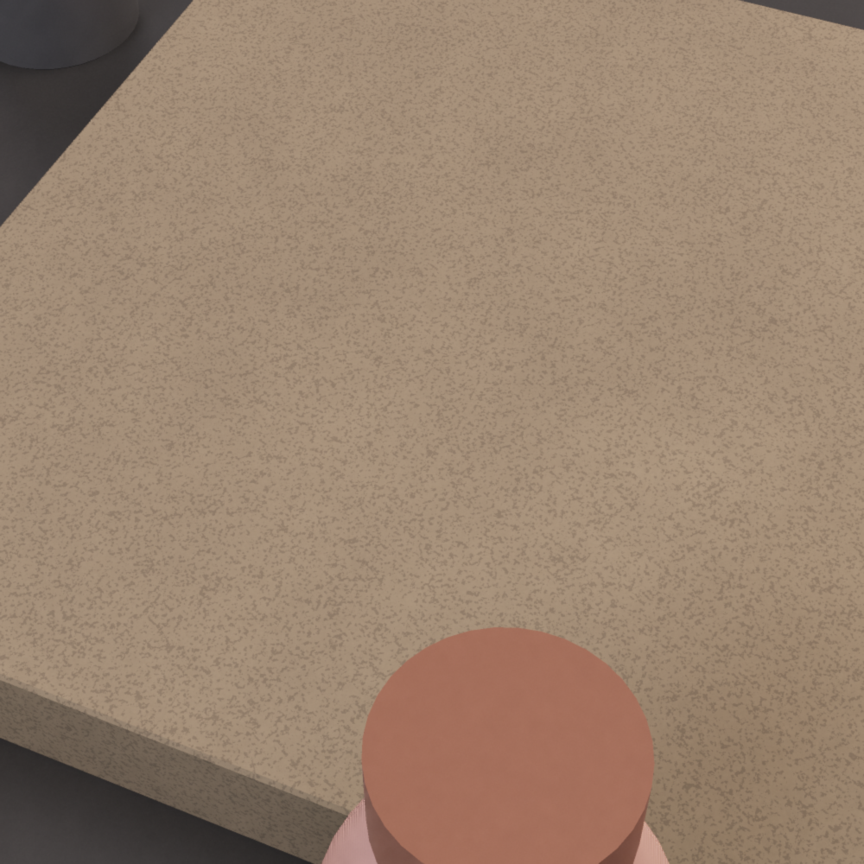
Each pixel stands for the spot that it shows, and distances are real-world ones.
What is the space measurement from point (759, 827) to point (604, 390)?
0.099 metres

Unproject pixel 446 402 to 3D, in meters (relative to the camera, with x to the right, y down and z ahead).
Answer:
(0.003, -0.006, 0.335)

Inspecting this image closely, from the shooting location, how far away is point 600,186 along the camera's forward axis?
0.377 m

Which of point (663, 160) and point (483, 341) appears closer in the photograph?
point (483, 341)

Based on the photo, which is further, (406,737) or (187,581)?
(187,581)

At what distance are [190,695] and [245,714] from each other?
0.011 metres

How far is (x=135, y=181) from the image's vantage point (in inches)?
14.90

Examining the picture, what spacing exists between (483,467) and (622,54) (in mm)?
137

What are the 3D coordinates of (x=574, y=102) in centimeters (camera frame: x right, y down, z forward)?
(3.5, -8.0, 39.6)

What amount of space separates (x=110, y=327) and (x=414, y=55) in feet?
0.371

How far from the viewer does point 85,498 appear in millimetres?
319

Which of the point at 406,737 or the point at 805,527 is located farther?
the point at 805,527

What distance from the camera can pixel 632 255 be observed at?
36.2 cm

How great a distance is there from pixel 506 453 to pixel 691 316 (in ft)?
0.182

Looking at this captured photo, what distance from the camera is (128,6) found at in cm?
45.1

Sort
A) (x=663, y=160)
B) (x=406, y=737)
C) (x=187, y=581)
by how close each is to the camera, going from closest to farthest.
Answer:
(x=406, y=737)
(x=187, y=581)
(x=663, y=160)

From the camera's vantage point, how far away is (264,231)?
0.368 metres

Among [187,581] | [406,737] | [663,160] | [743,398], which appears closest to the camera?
[406,737]

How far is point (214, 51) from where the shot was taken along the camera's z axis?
0.409m

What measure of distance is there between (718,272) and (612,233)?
26mm

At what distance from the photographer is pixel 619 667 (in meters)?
0.295

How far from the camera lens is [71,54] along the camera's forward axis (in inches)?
17.50

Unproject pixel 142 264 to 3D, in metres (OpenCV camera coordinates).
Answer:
(-0.064, -0.037, 0.361)
